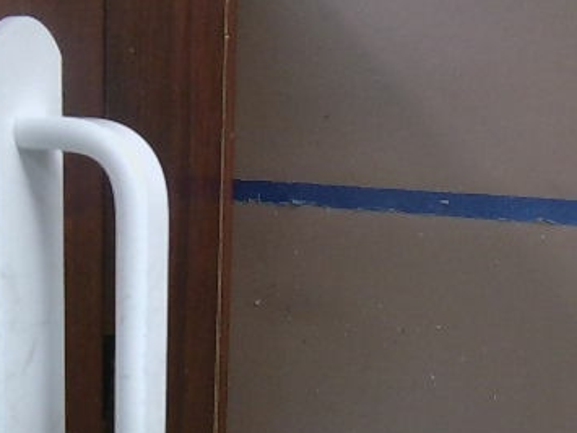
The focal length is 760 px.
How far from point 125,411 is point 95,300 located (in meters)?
0.054

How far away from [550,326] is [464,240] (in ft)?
0.156

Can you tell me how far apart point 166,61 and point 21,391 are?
12.5 cm

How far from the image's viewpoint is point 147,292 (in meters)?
0.161

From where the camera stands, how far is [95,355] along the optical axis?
8.33 inches

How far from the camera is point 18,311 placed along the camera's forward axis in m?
0.167

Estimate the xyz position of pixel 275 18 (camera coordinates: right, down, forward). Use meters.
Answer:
(-0.005, -0.082, 0.316)

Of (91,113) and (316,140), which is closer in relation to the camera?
(91,113)

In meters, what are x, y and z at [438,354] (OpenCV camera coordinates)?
(0.062, 0.057, 0.311)

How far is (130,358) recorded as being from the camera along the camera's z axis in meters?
0.161

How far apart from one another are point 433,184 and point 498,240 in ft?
0.110

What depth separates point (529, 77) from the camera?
0.962 ft

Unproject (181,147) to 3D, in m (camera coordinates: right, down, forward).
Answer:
(-0.038, -0.025, 0.269)

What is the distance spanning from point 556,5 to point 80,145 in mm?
204

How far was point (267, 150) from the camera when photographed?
1.057ft

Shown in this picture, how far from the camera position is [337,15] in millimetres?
310

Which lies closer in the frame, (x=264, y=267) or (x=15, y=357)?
(x=15, y=357)

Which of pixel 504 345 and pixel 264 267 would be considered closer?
pixel 504 345

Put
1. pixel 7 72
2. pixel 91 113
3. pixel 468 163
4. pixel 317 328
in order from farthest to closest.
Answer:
1. pixel 317 328
2. pixel 468 163
3. pixel 91 113
4. pixel 7 72

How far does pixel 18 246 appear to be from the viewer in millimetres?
165

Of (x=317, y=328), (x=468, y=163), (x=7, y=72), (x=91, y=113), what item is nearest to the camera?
(x=7, y=72)

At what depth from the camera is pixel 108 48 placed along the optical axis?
0.692 ft

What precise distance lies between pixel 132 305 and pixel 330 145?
0.170 m
